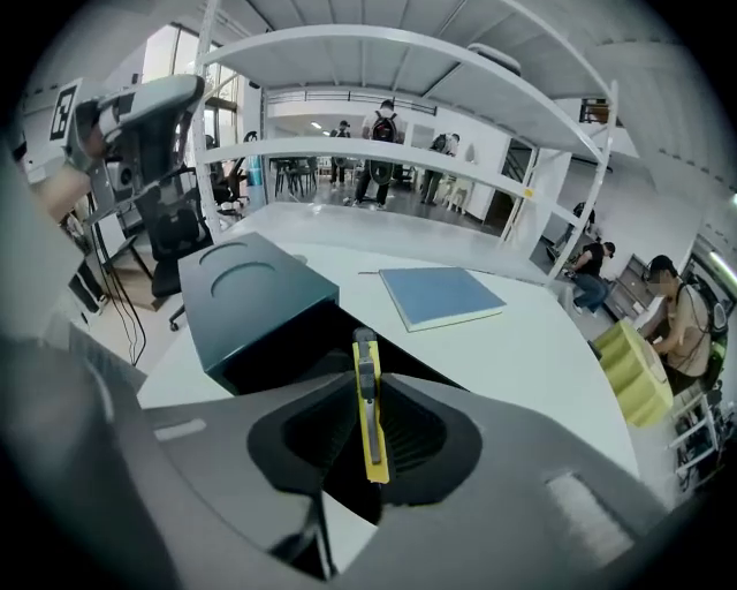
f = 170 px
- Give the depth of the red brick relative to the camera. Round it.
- I can't answer that: there isn't a red brick in the photo.
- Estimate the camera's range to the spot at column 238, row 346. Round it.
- 12 cm.
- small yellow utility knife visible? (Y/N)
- Y.
